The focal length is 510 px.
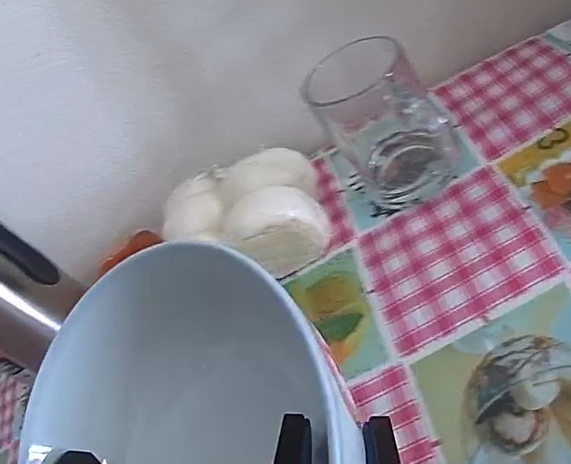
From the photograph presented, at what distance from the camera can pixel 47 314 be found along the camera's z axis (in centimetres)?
46.3

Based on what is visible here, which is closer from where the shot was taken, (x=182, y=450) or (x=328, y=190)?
(x=182, y=450)

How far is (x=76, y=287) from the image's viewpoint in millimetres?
511

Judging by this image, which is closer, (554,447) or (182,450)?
(182,450)

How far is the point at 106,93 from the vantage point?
0.485 meters

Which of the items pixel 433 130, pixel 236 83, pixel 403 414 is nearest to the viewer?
pixel 403 414

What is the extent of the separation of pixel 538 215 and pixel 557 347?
3.96 inches

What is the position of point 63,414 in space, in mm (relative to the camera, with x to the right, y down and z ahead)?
(-72, 56, 145)

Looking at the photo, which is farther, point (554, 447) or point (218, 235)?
point (218, 235)

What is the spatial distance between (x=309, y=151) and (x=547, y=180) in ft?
0.911

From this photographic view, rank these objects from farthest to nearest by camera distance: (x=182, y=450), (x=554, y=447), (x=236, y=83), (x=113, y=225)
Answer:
(x=113, y=225), (x=236, y=83), (x=554, y=447), (x=182, y=450)

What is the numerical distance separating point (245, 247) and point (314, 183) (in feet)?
0.293

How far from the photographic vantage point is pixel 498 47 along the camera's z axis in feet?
1.623

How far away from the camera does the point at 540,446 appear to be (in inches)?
9.37

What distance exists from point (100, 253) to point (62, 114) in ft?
0.621

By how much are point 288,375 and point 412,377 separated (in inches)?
8.30

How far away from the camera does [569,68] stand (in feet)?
1.263

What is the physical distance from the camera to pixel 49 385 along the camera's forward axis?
0.145 metres

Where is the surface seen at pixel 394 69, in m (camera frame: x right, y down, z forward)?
(0.072, -0.111, 0.331)

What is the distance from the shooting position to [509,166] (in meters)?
0.368

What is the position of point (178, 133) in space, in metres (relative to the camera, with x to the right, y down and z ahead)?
(-0.113, -0.104, 0.529)

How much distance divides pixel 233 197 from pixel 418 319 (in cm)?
18.1

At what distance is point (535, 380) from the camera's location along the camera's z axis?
0.263 metres
